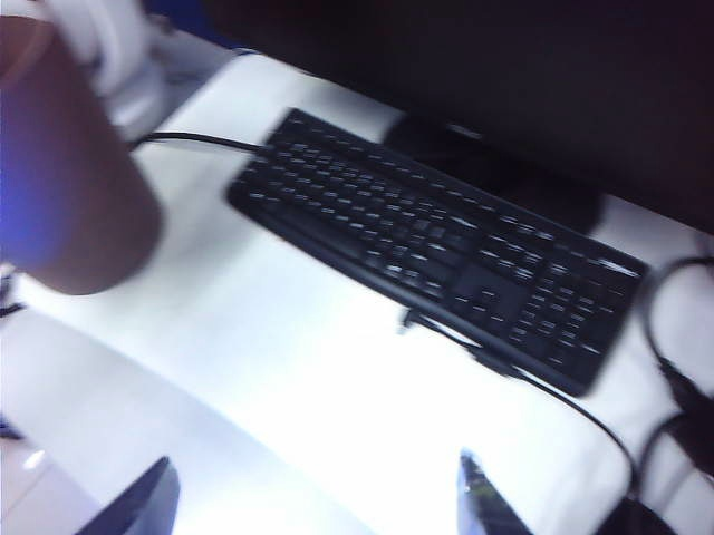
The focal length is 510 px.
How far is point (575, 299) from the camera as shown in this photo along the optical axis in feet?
1.606

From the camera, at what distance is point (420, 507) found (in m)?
0.437

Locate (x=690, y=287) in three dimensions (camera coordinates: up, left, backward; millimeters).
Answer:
(-21, -329, -513)

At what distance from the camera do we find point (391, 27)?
1.370 feet

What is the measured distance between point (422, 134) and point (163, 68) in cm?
47.8

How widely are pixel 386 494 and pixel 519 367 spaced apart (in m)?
0.168

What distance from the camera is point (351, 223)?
0.559 metres

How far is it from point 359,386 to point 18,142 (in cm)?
34.8

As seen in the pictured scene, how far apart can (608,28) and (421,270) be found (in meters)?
0.274

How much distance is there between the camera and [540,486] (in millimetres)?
436

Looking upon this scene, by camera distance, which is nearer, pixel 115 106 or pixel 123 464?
pixel 123 464

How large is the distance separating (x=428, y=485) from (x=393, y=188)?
306 millimetres

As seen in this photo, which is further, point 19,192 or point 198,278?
point 198,278

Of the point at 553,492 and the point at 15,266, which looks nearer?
the point at 553,492

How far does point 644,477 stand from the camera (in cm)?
43.0

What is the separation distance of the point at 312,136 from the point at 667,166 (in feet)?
1.263

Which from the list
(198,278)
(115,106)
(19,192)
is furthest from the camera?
(115,106)

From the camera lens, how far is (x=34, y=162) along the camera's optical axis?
398 millimetres

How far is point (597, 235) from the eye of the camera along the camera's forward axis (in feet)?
1.800

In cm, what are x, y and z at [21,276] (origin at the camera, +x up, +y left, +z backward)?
(-1.3, 39.6, -59.1)

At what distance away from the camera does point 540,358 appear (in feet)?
1.549

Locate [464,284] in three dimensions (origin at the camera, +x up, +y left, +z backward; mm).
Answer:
(-19, -102, -512)

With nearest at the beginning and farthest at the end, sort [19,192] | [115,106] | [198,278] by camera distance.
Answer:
1. [19,192]
2. [198,278]
3. [115,106]
